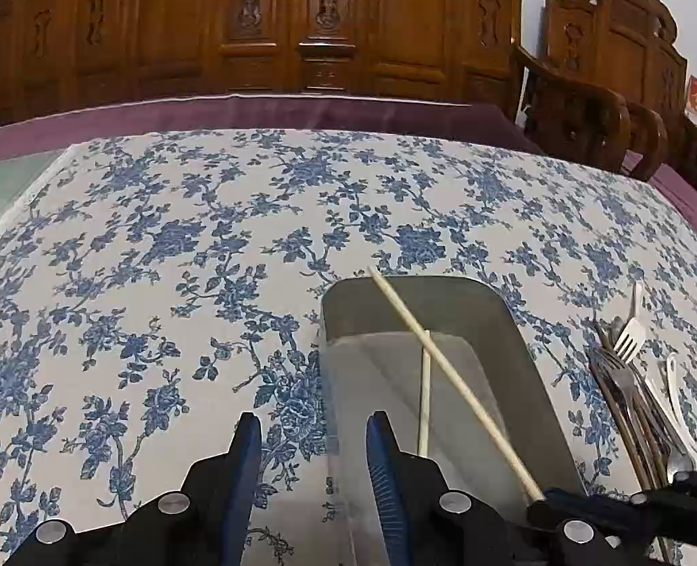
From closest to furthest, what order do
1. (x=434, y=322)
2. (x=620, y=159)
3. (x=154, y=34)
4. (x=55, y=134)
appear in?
(x=434, y=322) < (x=620, y=159) < (x=55, y=134) < (x=154, y=34)

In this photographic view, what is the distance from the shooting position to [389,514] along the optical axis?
8.3 cm

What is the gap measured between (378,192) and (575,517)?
1.263 ft

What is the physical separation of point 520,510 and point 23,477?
1.012 feet

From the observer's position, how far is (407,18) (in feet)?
3.412

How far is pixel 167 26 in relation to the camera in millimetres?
973

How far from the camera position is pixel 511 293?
35.4cm

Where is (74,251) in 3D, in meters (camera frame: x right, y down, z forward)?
(-0.263, -0.036, 0.339)

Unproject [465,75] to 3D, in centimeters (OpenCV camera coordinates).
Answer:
(36.4, -63.6, 112.5)

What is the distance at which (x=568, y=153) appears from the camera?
0.875 m

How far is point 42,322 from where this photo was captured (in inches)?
10.64

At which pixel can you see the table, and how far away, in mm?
(112,301), 298 mm

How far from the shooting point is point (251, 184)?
449 millimetres

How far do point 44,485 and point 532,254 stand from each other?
463 mm

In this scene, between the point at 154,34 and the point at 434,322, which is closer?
the point at 434,322

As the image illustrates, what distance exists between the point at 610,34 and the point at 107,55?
1.654 metres

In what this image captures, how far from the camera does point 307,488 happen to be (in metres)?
0.209

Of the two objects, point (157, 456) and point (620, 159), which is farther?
point (620, 159)
